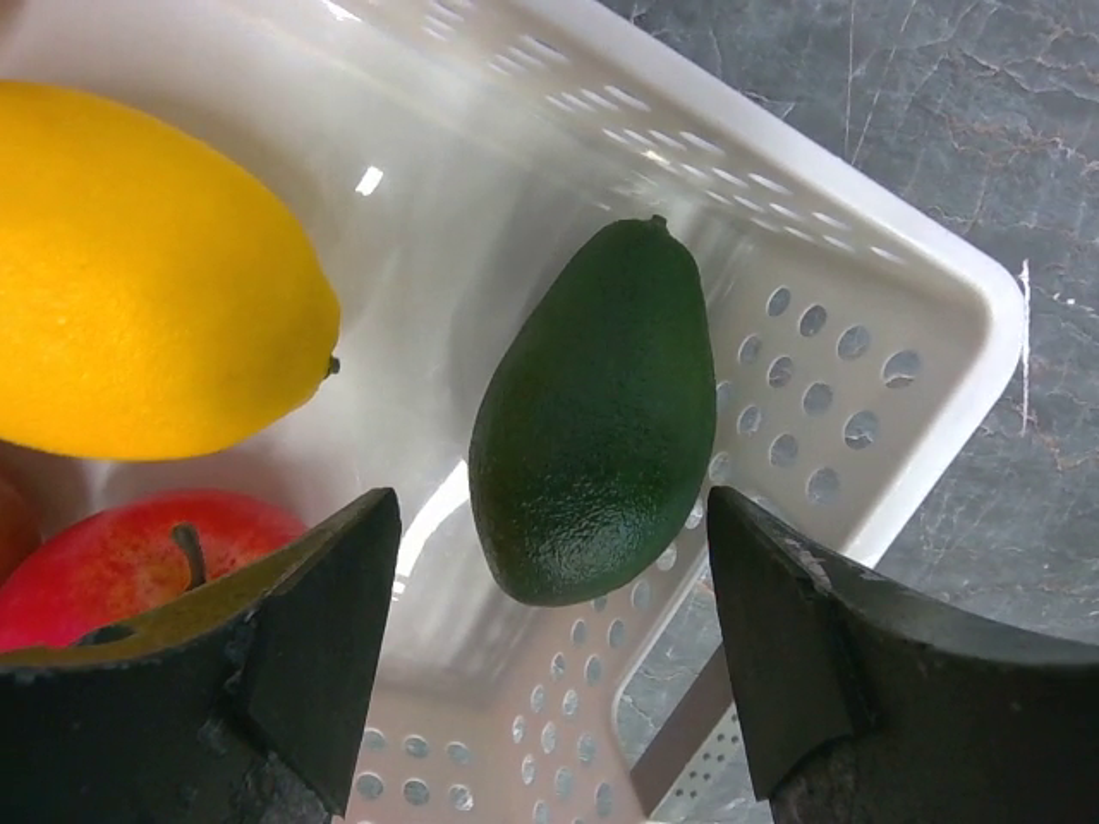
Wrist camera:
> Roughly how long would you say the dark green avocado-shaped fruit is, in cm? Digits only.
8.7
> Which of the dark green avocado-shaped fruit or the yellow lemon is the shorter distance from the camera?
yellow lemon
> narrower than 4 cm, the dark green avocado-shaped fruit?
Nope
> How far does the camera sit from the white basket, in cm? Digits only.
14.0
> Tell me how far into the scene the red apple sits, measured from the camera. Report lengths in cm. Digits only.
14.1
